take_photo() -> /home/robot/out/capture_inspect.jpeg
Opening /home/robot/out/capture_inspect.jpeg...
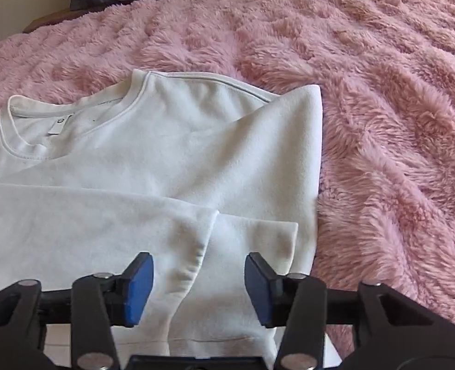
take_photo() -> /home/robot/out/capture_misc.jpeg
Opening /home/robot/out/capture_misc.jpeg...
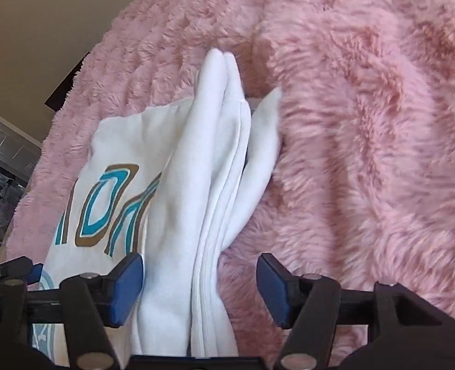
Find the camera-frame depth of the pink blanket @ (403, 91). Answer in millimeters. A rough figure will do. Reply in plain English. 170 mm, roughly.
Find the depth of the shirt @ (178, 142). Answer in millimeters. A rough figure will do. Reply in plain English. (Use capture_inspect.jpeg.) Somewhere near 270 mm.
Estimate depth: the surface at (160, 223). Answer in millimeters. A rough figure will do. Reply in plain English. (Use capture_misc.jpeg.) Close to 156 mm.
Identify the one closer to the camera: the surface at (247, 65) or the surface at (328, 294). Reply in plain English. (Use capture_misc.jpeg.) The surface at (328, 294) is closest.
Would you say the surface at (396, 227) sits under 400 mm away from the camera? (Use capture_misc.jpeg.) Yes.
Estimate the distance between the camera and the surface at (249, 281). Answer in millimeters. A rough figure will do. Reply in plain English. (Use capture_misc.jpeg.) It's about 174 mm away.
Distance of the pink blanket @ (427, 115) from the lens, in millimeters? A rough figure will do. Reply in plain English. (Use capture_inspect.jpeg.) Depth: 254 mm.
